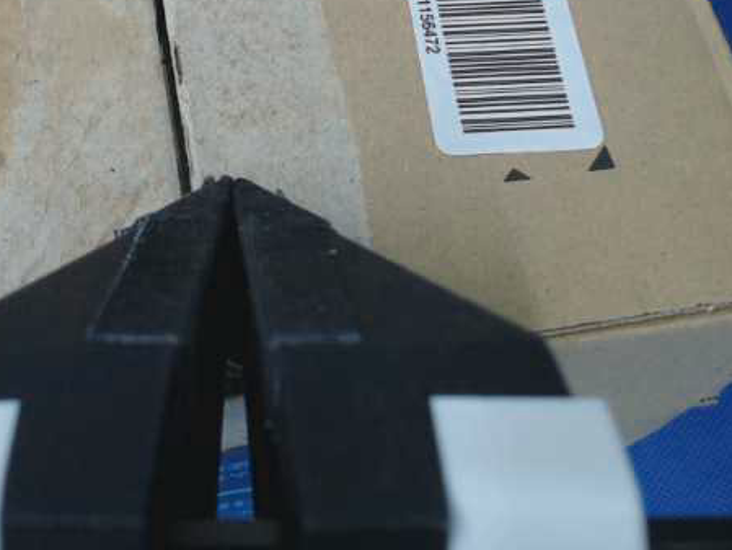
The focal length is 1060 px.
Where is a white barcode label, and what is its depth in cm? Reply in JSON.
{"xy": [498, 48], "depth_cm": 17.4}
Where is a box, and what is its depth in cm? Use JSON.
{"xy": [613, 239], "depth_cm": 15.9}
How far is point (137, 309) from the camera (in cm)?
10.6
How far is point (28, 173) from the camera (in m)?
0.162
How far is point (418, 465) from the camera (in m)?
0.078
